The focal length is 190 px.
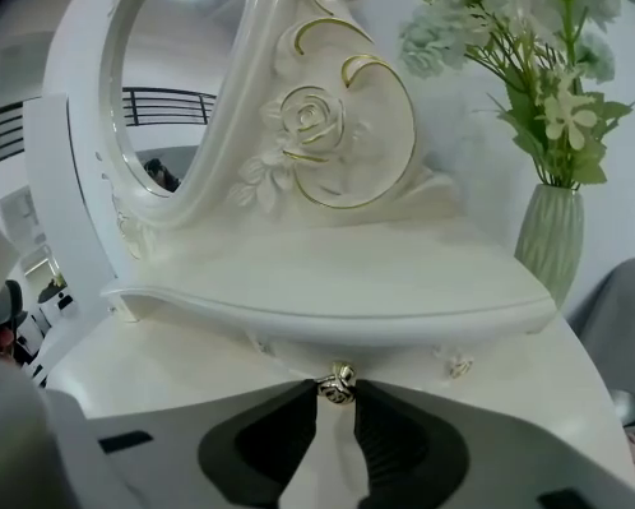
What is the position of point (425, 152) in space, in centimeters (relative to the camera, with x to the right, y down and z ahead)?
(8.5, -8.6, 13.6)

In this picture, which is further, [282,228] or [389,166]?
[282,228]

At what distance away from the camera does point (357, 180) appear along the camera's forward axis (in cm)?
16.6

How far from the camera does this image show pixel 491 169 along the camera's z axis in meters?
0.118

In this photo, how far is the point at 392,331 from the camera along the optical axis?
0.211 ft

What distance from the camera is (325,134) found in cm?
14.6

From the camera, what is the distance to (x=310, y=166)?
0.562 feet

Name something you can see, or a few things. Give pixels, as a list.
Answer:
- vase (548, 253)
- small gold knob (337, 383)
- shelf (332, 292)
- drawer (401, 360)

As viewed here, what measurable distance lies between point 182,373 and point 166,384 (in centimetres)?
2.5

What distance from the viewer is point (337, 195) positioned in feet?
0.585

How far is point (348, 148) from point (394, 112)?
0.047 metres

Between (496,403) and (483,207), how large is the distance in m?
0.158

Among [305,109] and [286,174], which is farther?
[286,174]

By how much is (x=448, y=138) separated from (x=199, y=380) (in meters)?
0.318

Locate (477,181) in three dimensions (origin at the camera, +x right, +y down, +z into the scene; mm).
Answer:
(132, -66, 129)

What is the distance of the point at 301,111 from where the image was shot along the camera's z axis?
0.149 meters

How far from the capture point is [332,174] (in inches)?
6.73
